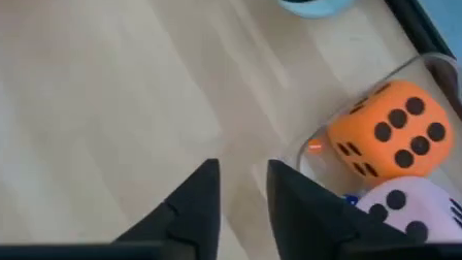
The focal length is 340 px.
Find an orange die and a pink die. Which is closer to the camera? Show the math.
Orange die: pixel (393, 135), depth ≈ 29.5 cm
Pink die: pixel (406, 202), depth ≈ 26.0 cm
Comparison: 26.0 < 29.5
Answer: pink die
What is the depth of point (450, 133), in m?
0.297
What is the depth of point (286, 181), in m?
0.088
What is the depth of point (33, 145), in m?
0.371
